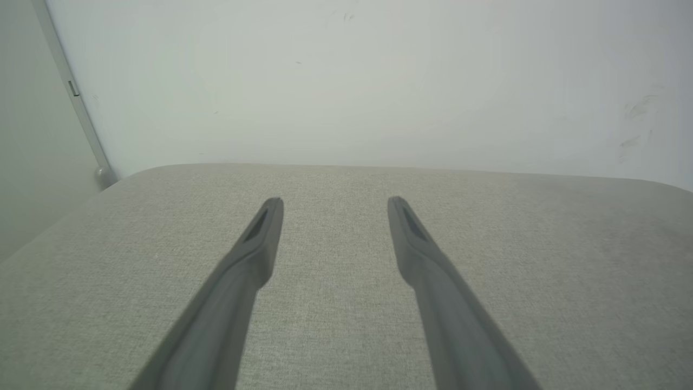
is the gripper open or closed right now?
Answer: it's open
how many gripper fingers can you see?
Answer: there are two gripper fingers.
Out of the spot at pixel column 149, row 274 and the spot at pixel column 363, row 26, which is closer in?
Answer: the spot at pixel column 149, row 274
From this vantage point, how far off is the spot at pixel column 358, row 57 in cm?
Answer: ~57.8 cm
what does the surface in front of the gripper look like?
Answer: plain, greyish and fabric-like
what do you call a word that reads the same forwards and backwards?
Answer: it's called a palindrome.
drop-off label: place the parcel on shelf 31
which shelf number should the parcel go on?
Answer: shelf 31
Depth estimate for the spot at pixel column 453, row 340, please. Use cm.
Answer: ~5.7 cm
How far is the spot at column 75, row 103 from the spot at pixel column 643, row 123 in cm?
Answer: ~143.4 cm
